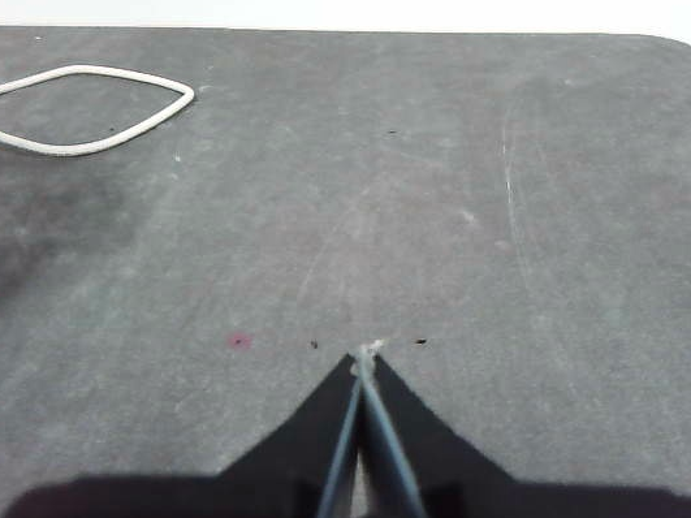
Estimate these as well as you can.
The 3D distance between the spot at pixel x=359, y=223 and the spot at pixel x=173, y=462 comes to 19 cm.
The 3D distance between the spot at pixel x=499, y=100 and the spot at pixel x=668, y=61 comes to 24 cm.
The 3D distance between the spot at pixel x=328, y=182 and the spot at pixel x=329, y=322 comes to 14 cm.
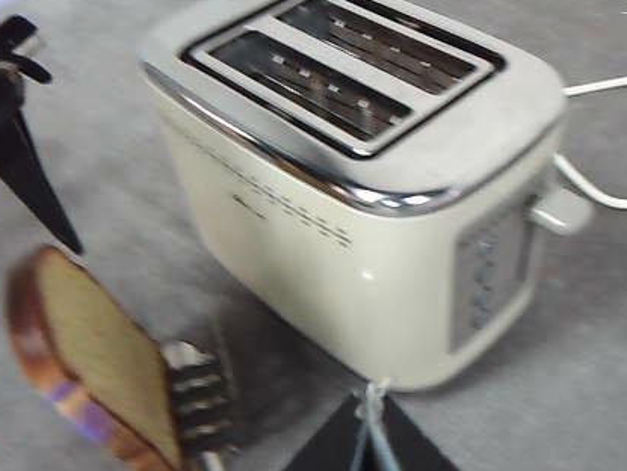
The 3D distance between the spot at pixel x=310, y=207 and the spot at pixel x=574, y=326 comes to 23 cm.
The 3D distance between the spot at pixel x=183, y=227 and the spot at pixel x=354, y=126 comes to 24 cm.
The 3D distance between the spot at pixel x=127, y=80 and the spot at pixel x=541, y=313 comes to 51 cm.
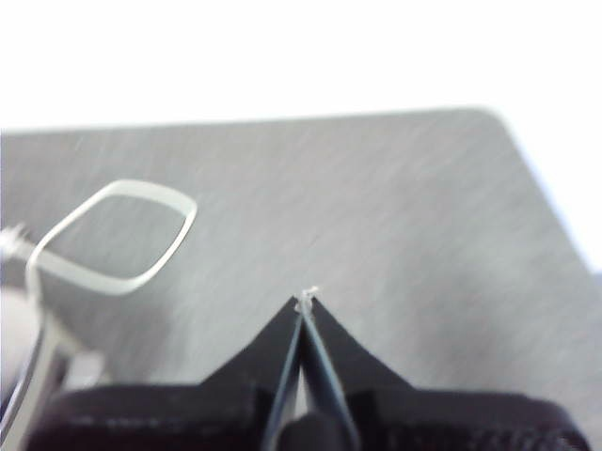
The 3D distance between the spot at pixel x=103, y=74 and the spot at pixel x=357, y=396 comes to 76 cm.
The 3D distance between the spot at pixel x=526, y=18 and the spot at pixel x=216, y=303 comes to 63 cm.
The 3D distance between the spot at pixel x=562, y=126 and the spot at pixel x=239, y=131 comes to 59 cm.
